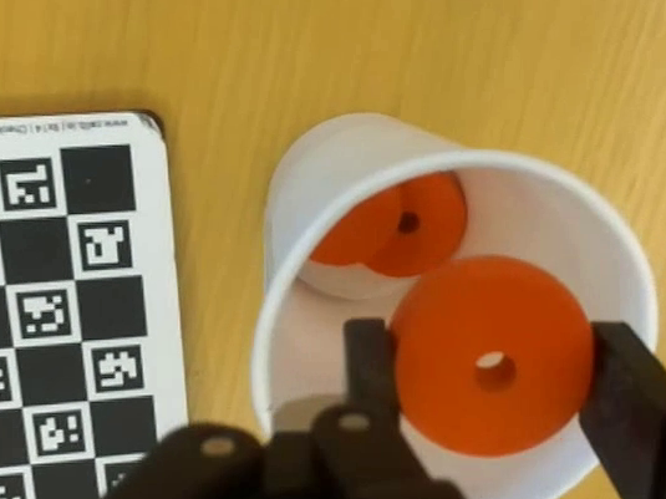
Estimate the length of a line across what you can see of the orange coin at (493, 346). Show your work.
True size ≈ 3.7 cm
Opposite edges: (485, 257), (504, 456)
Size in the image = √((504 − 485)² + (456 − 257)²) = 200 px
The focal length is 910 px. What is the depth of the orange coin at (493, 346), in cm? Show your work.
Distance = focal length × true size / size in the image = 910 × 3.7 / 200 = 16.8 cm
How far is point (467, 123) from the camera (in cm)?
28.7
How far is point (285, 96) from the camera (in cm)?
27.5
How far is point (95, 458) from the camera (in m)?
0.291
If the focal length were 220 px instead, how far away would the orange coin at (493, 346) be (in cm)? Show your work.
Distance = focal length × true size / size in the image = 220 × 3.7 / 200 = 4.1 cm
